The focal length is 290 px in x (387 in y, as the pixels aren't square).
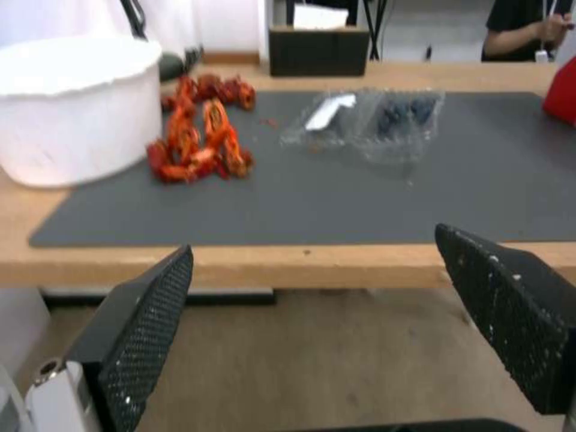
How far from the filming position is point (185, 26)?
77.2 centimetres

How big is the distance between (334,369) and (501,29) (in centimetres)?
183.7

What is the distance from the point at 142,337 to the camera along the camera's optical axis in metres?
0.081

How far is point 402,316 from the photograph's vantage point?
1.208 metres

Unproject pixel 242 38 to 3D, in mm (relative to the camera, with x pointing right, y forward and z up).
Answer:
(-118, 753, 352)

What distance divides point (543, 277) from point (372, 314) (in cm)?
120.0

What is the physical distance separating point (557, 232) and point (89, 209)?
481 millimetres

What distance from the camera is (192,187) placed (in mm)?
335

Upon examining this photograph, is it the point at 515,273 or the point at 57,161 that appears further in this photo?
the point at 57,161

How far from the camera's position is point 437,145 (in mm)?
429

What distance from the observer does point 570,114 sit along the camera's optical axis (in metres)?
0.487

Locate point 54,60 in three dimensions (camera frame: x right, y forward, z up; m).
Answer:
(-0.337, 0.416, 0.172)

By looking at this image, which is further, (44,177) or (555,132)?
(555,132)

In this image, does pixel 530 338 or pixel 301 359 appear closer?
pixel 530 338

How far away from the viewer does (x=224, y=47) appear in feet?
2.497

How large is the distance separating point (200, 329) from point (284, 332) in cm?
33.4

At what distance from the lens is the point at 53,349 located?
3.672ft
